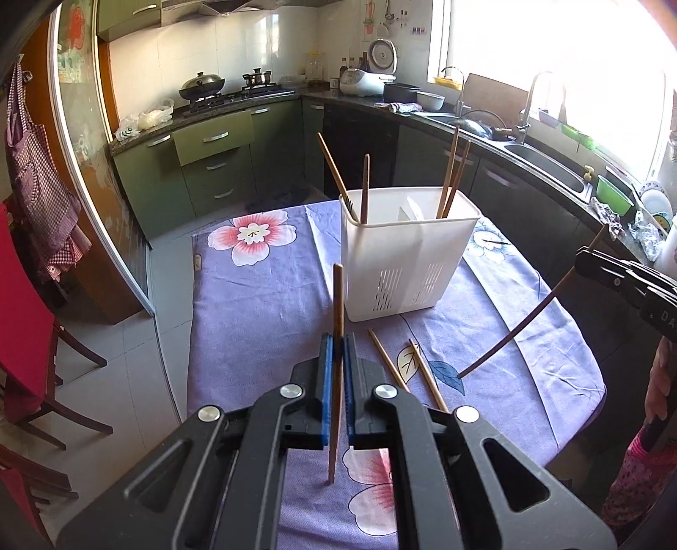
**What's the distance to the spot at pixel (x=301, y=391) from the camera position? No need to be exact. Use a full sentence.**
The estimated depth of the spot at pixel (x=301, y=391) from the camera is 8 centimeters.

**Which of the two, the spot at pixel (x=312, y=496) or the spot at pixel (x=176, y=386), is further from the camera? Use a full sentence.**
Of the spot at pixel (x=312, y=496) and the spot at pixel (x=176, y=386), the camera is farther from the spot at pixel (x=176, y=386).

**distance camera the spot at pixel (x=119, y=210)
No need to be exact. Use a full sentence.**
The distance from the camera to the spot at pixel (x=119, y=210) is 106 centimeters.

**Between the spot at pixel (x=486, y=86) and the spot at pixel (x=250, y=324), what's closest to the camera? Use a full sentence.**
Of the spot at pixel (x=486, y=86) and the spot at pixel (x=250, y=324), the camera is closer to the spot at pixel (x=250, y=324).

**does the camera sit more than 300 centimeters from the spot at pixel (x=147, y=144)**
No

**How distant is the spot at pixel (x=301, y=391) from the spot at pixel (x=147, y=144)? No need to be exact. Use a full sentence.**
The spot at pixel (x=147, y=144) and the spot at pixel (x=301, y=391) sit about 166 centimeters from each other.

